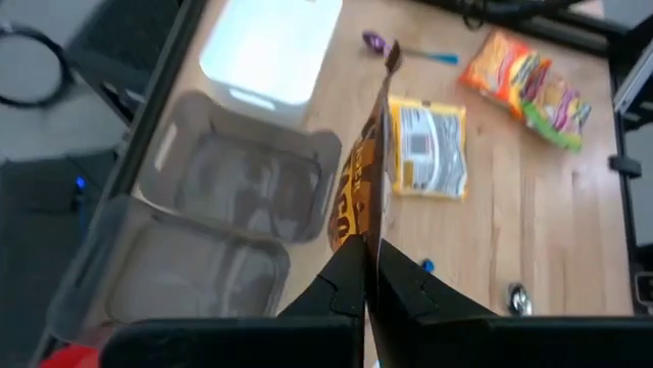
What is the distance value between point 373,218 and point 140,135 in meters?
0.411

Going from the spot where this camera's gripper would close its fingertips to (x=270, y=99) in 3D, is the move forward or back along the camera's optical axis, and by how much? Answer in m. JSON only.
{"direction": "forward", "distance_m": 0.285}

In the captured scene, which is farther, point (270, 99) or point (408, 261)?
point (270, 99)

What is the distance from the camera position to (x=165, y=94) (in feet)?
1.443

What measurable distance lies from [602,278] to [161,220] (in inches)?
24.64

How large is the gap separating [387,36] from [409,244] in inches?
13.54

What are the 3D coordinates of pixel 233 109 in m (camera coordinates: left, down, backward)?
(0.127, -0.102, -0.435)

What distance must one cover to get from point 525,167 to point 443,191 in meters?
0.169

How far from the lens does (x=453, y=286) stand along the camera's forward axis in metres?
0.446

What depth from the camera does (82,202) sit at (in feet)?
2.372

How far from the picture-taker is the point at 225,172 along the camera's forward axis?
436mm

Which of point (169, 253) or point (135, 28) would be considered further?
point (135, 28)

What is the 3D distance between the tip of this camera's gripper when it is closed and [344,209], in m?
0.027

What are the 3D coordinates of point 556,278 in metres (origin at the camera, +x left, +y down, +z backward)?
(-0.330, 0.132, -0.475)

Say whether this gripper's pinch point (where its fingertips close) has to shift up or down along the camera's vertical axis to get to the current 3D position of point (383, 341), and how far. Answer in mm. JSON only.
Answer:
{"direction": "down", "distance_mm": 19}

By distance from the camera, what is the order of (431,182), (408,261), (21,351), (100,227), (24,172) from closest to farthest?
(408,261) < (100,227) < (431,182) < (21,351) < (24,172)

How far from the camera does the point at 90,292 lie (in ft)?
1.128

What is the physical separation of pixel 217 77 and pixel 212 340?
1.302ft

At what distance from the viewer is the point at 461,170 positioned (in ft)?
1.535

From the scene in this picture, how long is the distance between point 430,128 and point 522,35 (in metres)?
0.320

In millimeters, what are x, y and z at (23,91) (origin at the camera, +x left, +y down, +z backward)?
(1152, -362, -1236)

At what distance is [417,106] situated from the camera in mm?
486

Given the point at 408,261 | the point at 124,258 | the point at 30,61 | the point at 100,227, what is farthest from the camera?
the point at 30,61

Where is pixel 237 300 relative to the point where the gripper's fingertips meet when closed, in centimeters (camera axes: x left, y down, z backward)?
(12.0, 11.5, -28.5)

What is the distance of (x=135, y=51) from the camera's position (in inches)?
29.78

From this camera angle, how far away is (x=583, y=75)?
603 mm

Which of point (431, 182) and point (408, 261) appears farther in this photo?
point (431, 182)
